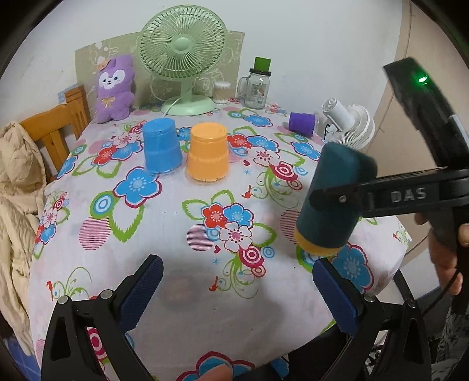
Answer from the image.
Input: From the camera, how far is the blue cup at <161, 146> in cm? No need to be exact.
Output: around 24 centimeters
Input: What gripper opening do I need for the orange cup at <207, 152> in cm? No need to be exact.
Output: around 6 centimeters
